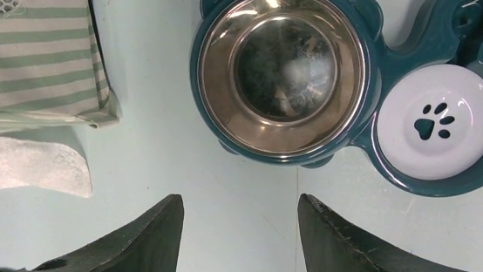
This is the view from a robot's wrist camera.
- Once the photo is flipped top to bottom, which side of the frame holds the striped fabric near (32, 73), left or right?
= left
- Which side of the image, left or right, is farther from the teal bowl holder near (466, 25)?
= left
